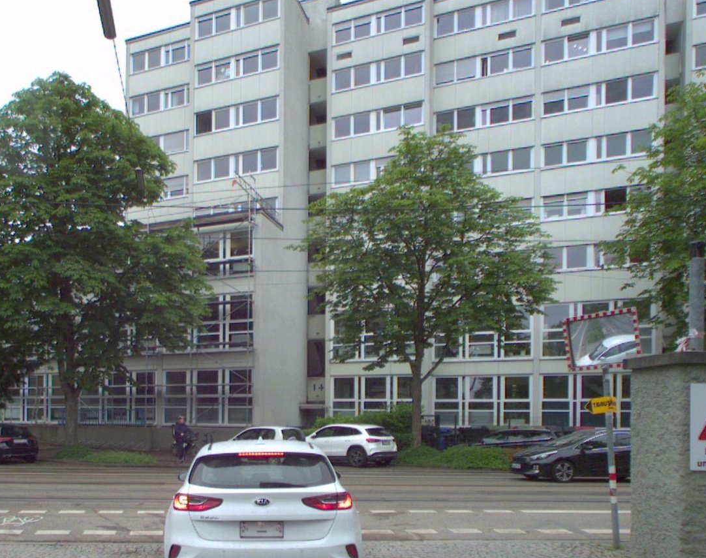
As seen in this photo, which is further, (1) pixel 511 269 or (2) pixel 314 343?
(2) pixel 314 343

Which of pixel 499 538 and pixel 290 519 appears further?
pixel 499 538

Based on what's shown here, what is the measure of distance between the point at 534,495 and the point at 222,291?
20872 mm

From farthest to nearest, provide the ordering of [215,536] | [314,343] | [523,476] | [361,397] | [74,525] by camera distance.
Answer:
[314,343], [361,397], [523,476], [74,525], [215,536]

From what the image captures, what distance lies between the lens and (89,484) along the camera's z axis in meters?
13.7

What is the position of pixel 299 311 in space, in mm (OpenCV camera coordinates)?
(-3305, 1840, 37409)

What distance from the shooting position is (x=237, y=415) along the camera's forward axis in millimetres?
30700

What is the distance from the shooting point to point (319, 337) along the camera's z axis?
3852 cm

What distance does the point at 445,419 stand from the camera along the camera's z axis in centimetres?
3700

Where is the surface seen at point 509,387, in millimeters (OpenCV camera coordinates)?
(8160, 5984, 36672)

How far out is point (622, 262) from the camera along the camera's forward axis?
33.7m

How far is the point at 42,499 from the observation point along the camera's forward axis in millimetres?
11005

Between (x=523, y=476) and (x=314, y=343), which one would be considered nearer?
(x=523, y=476)

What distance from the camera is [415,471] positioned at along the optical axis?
21.4 m

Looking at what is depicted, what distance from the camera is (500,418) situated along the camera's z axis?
36337 mm

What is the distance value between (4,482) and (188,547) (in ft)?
38.4

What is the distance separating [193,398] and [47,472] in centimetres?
1449

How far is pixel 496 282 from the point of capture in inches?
960

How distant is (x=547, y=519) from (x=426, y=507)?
205 centimetres

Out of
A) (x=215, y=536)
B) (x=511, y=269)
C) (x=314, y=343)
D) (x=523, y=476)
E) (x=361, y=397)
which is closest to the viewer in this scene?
(x=215, y=536)

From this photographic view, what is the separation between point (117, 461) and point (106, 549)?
532 inches

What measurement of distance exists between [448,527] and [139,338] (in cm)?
2001

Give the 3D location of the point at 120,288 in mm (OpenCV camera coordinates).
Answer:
(-8042, 165, 21145)
